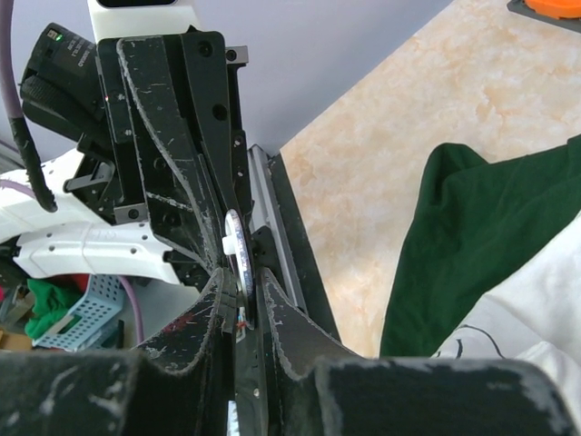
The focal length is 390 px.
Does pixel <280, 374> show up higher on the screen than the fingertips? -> No.
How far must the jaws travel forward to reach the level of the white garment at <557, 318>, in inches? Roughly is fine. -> About 2 inches.
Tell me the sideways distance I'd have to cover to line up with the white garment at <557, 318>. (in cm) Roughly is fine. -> 22 centimeters right.
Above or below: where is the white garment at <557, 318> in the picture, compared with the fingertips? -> Below.
